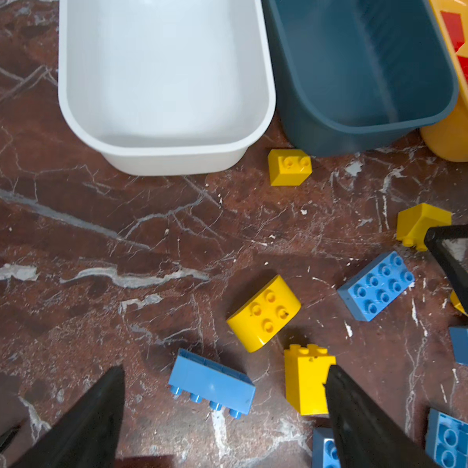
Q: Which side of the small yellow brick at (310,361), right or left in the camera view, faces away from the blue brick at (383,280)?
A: left
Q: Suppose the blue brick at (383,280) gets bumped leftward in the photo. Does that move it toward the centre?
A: yes
